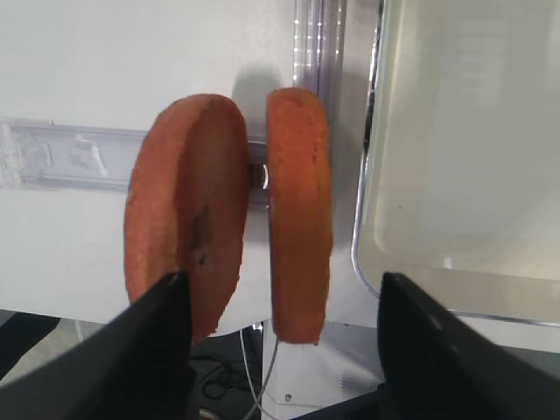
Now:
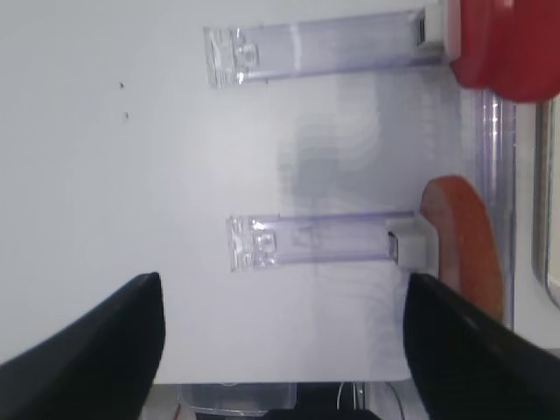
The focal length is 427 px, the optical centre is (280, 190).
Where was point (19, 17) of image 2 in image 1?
out of view
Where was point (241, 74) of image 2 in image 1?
out of view
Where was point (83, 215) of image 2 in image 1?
out of view
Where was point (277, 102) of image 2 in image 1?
out of view
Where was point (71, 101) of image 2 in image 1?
out of view
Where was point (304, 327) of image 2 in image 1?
[97, 263]
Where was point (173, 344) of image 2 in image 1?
out of view
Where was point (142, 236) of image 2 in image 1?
out of view
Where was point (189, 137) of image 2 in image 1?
out of view
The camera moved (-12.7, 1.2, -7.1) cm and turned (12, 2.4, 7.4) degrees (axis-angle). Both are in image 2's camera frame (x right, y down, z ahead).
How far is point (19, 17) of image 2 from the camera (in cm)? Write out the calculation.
Same point in image 1: out of view, so can't triangulate
Estimated depth ≈ 29.1 cm
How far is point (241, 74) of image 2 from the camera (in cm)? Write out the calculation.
Same point in image 1: out of view, so can't triangulate
Estimated depth ≈ 28.4 cm
